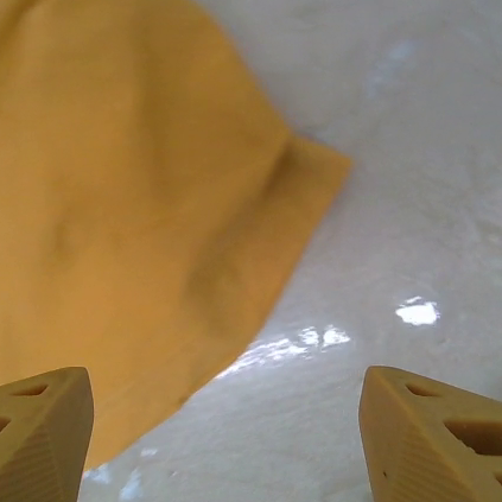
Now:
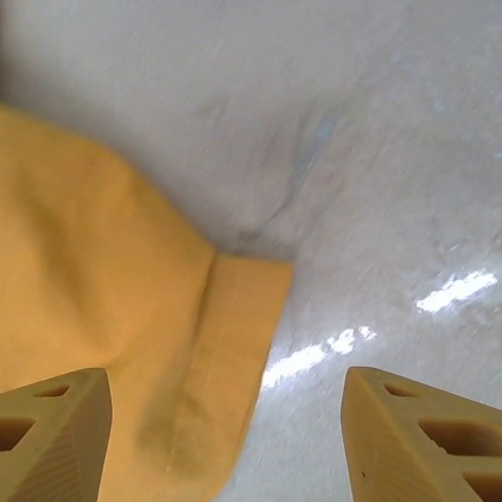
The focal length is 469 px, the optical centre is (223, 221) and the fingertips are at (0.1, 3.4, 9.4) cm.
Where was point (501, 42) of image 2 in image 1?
out of view
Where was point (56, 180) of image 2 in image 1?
[167, 34]
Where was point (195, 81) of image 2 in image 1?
out of view
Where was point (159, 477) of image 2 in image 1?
[194, 328]
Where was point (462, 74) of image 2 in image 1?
out of view
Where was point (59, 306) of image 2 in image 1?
[139, 155]
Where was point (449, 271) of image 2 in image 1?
[476, 193]
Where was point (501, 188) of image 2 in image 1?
out of view
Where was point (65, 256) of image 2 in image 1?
[157, 108]
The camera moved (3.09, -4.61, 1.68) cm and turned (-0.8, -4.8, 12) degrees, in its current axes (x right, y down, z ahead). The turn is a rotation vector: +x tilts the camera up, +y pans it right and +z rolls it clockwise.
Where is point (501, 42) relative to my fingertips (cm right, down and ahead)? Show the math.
Match in image 1: out of view, so can't triangulate
Depth ~ 12.4 cm
Right of the camera = (x - centre x) * depth / focal length = (501 - 223) * 12.4 / 469 = 7.4 cm
Down from the camera = (y - centre y) * depth / focal length = (42 - 221) * 12.4 / 469 = -4.7 cm
Offset = (right, down, depth) - fingertips = (7.4, -4.7, 12.4) - (0.1, 3.4, 9.4) = (7.3, -8.1, 3.0) cm
If I closed now, would that point be between the fingertips? no
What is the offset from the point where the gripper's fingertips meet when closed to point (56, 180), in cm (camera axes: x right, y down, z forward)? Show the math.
Match in image 1: (167, 34)
Lens distortion: small
With the camera's turn undone = (167, 34) rotated by (0.8, 4.8, -12) degrees = (168, 40)
Parallax in y = 40 - 180 = -140 px
Pixels from centre = 40 - 221 = -181 px
Depth = (focal length * move down - pixels from centre * move ahead) / parallax = (469 * (-4.61) - (-181) * 1.68) / (-140) = (-2162.09 - (-304.08)) / (-140) = -1858.01 / (-140) = 13.3 cm
Right of the camera = (x - centre x) * depth / focal length = (56 - 223) * 13.3 / 469 = -4.7 cm
Down from the camera = (y - centre y) * depth / focal length = (180 - 221) * 13.3 / 469 = -1.2 cm
Offset = (right, down, depth) - fingertips = (-4.7, -1.2, 13.3) - (0.1, 3.4, 9.4) = (-4.8, -4.6, 3.9) cm
If I closed now, would that point be between the fingertips? no
